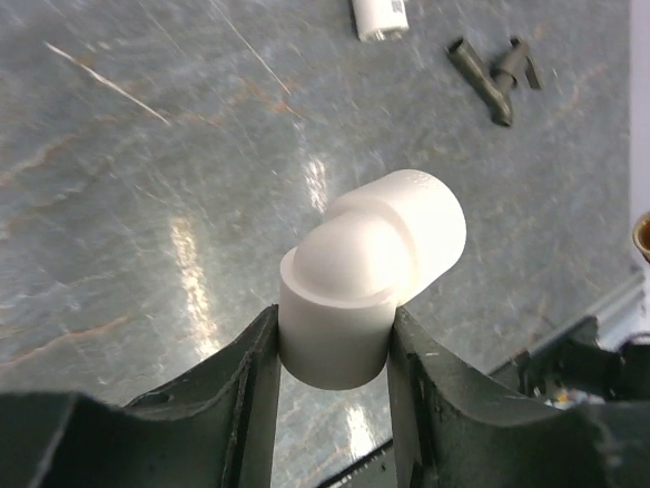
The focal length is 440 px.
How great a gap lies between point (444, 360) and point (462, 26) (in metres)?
0.410

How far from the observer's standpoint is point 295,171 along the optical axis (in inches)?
12.48

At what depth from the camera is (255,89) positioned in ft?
0.966

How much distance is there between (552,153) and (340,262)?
0.515 meters

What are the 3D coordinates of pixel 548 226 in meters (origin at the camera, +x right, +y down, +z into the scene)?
(0.279, -0.022, 0.534)

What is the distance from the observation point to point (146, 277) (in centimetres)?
26.3

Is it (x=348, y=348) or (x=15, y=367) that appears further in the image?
(x=15, y=367)

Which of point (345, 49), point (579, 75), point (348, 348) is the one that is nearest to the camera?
point (348, 348)

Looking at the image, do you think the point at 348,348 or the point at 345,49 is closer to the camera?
the point at 348,348

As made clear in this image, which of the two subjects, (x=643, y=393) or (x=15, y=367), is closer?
(x=15, y=367)

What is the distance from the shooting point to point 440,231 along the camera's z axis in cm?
12.8

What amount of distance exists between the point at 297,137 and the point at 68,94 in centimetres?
14.2

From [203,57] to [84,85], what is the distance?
0.071 meters

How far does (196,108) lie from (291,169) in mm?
76

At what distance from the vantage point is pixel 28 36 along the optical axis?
0.729 ft

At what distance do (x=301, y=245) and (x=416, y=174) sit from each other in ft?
0.158

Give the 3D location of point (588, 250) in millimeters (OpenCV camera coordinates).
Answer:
(375, 9, 605)

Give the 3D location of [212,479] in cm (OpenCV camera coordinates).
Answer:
(-1.6, 3.3, 6.1)

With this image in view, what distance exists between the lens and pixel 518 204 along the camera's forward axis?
490mm

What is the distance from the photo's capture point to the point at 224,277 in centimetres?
29.2

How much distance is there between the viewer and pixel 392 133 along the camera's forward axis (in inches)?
14.52

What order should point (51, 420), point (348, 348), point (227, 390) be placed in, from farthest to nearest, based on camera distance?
1. point (348, 348)
2. point (227, 390)
3. point (51, 420)

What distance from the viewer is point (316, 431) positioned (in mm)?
345
